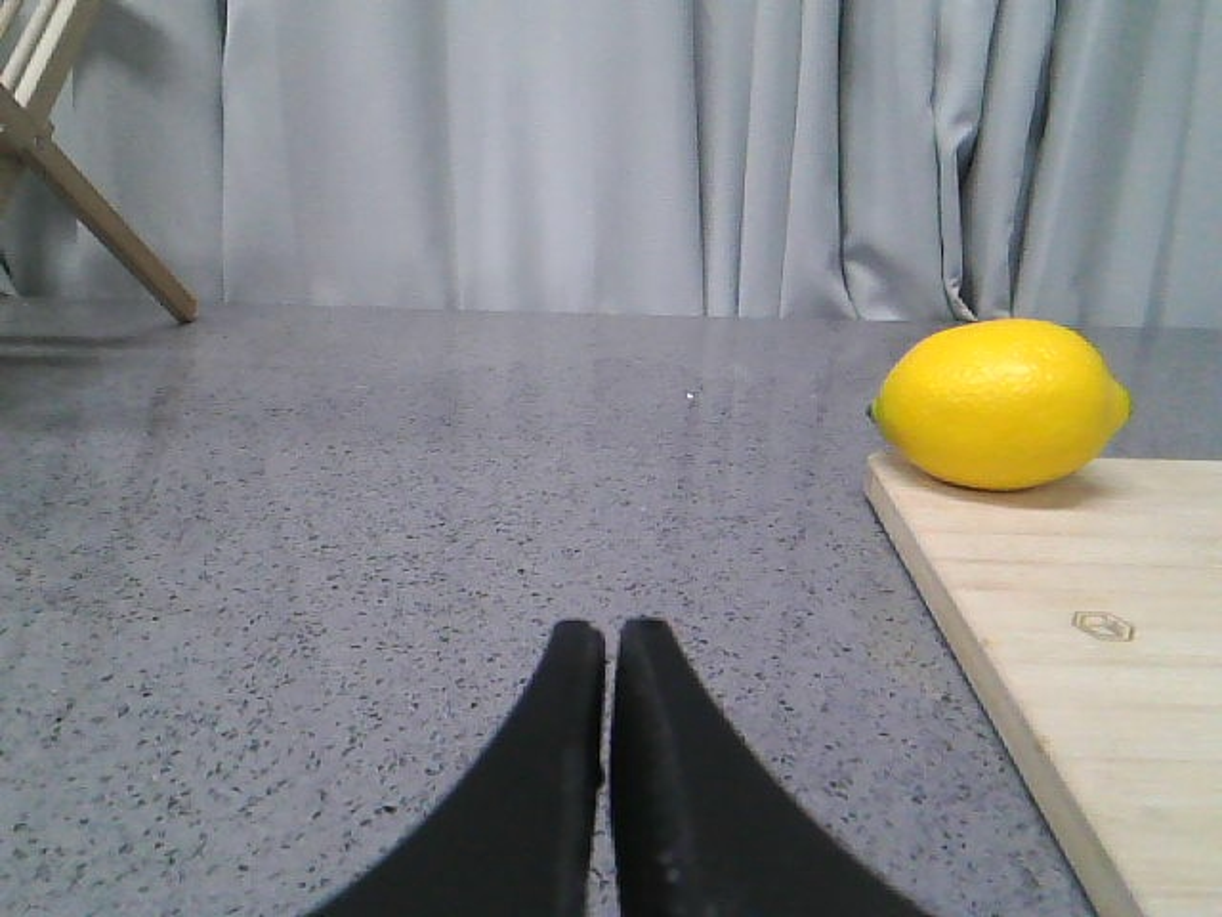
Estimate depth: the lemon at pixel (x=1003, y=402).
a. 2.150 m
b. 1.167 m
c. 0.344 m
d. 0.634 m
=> c
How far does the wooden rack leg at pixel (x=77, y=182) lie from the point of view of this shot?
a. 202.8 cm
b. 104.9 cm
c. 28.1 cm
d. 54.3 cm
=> d
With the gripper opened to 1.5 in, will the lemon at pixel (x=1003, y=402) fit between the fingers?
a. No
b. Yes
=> a
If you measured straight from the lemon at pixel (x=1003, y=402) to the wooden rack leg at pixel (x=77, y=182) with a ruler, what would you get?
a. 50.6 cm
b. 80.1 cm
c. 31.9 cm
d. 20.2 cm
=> a
